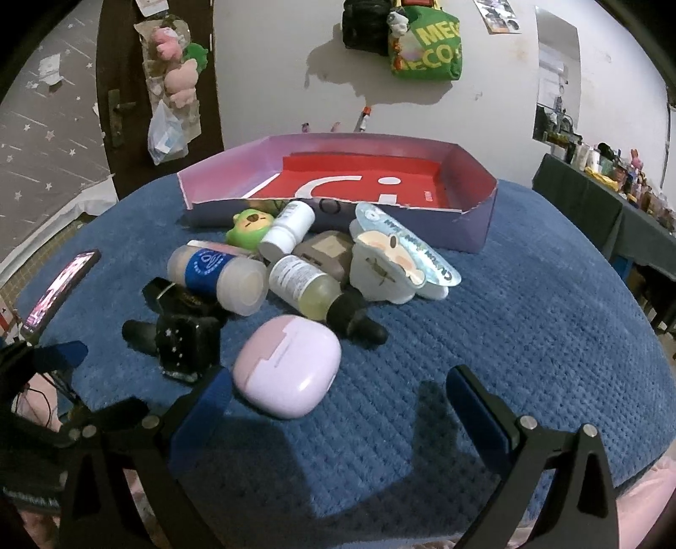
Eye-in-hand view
Of the surface at (185,438) and the surface at (464,111), the one in front from the camera's view is the surface at (185,438).
When the surface at (417,232) and the surface at (217,99) are compared by camera distance, the farther is the surface at (217,99).
The surface at (160,234) is at a depth of 0.263 m.
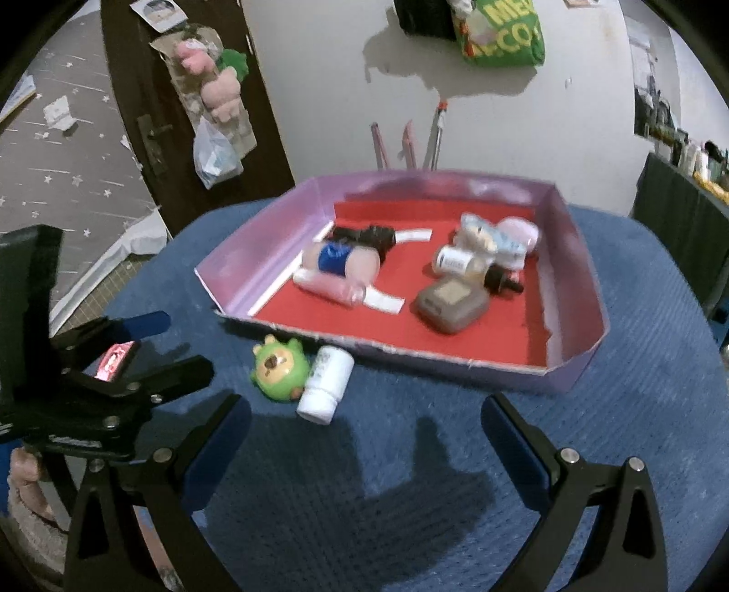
Of the surface at (523,231) and the surface at (344,475), the one in front from the camera's view is the surface at (344,475).
When the surface at (548,290) and the surface at (313,493) are compared by camera distance, the farther is the surface at (548,290).
The surface at (538,288) is at a depth of 0.213 m.
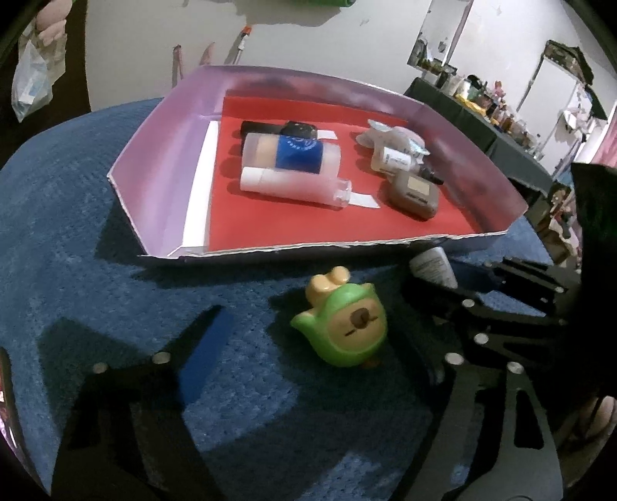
Of the surface at (471,284) and the surface at (238,113), the one in front from the camera's view is the surface at (471,284).
When the surface at (138,111) and the surface at (168,125) are compared by camera distance, the farther is the surface at (138,111).
The surface at (398,391) is at a depth of 0.108 m.
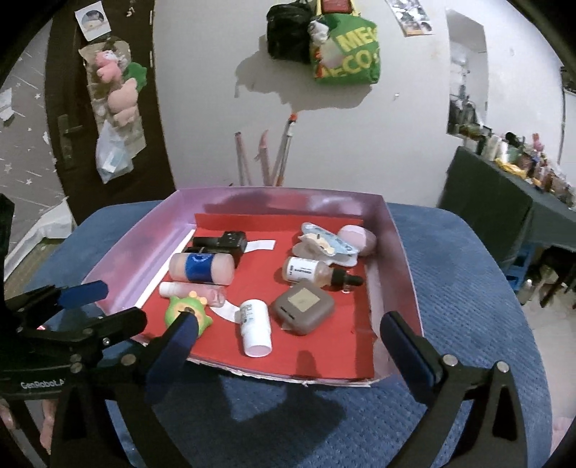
Of the surface at (255,80) and the surface at (273,233), the one in front from the camera's view is the surface at (273,233).
When the surface at (352,217) and the surface at (186,100) are compared by camera distance, the farther is the surface at (186,100).
The surface at (276,98) is at a depth of 0.972 m.
